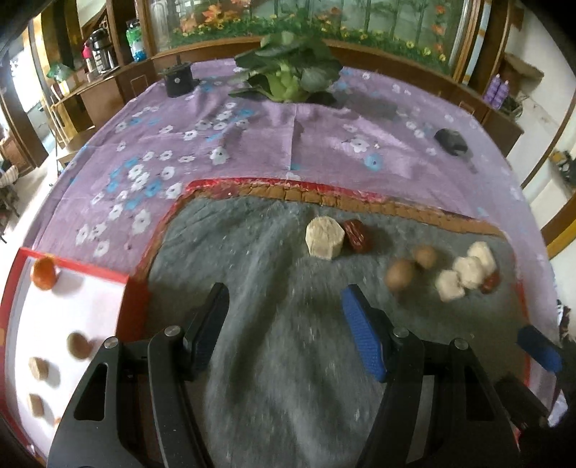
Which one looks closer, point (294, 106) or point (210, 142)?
point (210, 142)

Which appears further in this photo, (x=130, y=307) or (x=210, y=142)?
(x=210, y=142)

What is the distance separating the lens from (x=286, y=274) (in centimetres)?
15.7

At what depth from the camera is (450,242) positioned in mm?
175

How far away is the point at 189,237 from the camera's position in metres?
0.169

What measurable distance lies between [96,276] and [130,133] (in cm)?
26.6

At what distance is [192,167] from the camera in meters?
0.221

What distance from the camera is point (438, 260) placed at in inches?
6.52

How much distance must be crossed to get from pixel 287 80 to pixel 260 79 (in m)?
0.059

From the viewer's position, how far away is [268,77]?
268 millimetres

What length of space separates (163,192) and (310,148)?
167mm

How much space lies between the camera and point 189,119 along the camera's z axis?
28.1 cm

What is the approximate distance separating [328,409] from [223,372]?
0.236ft

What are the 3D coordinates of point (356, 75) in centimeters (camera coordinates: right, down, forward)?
(16.9, -38.0, 40.8)

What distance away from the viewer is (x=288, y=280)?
156 millimetres

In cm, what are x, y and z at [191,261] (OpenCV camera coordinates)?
(-7.2, 2.0, 16.0)

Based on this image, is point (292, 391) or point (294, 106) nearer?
point (292, 391)

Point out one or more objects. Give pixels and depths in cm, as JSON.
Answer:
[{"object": "grey mat", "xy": [281, 288], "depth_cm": 15.2}, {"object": "pale chunk", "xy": [324, 237], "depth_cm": 15.6}, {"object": "red date", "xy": [356, 236], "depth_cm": 15.7}, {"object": "leafy green vegetable", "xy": [288, 75], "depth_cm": 25.5}, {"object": "purple floral cloth", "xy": [251, 143], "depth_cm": 24.3}, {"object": "small black box", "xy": [178, 81], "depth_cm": 31.5}]
